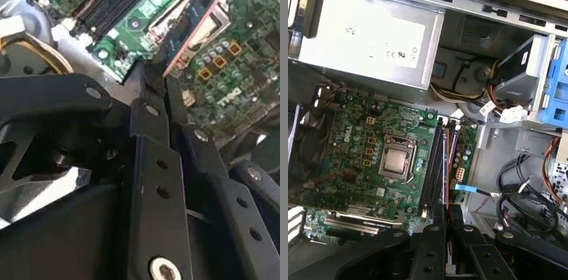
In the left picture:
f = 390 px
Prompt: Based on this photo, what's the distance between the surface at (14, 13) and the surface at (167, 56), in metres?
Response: 0.25 m.

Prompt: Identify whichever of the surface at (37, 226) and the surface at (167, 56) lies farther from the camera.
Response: The surface at (167, 56).

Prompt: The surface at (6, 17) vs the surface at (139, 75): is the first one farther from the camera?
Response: Yep.

